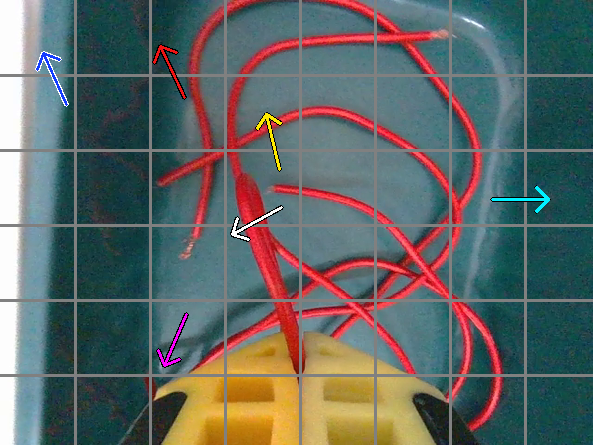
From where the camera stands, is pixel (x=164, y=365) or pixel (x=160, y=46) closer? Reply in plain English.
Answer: It looks like pixel (x=160, y=46) is nearer.
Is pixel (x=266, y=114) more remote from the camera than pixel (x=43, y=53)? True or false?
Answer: true
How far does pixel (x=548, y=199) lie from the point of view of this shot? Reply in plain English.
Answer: About 13.4 centimeters.
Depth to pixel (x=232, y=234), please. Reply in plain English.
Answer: Estimated at 14.2 centimeters.
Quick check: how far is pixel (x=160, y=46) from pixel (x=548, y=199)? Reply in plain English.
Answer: Best guess: 14.7 centimeters.
